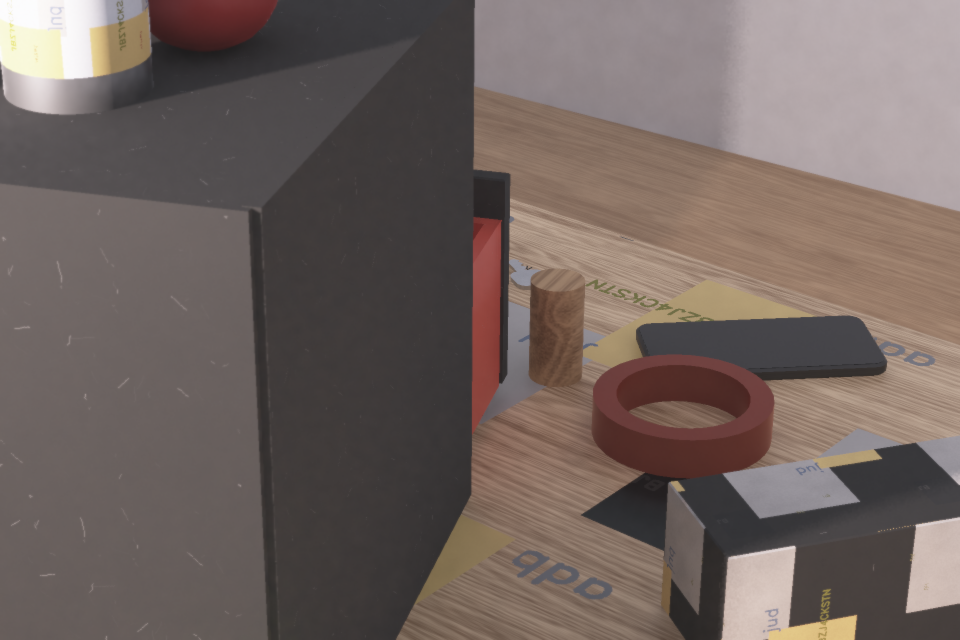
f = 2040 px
Need to know the nearer one: the spot at column 93, row 279 or the key @ column 521, row 275.
The spot at column 93, row 279 is nearer the lens.
Estimate how far the key @ column 521, row 275 lies from the spot at column 763, row 274 in the physical scene. No need to be exact.
Around 2.3 m, point to point.
What is the Euclidean distance between the spot at column 673, row 172 and the phone @ column 773, row 345? No need to be exact.
That's roughly 2.8 m.
How far does the cylinder @ column 556, row 327 lie from the point of view of this shot? No need to be exact.
1.2 m or so.
does the spot at column 673, row 172 sit closer to the lens than the phone @ column 773, row 345 does
No
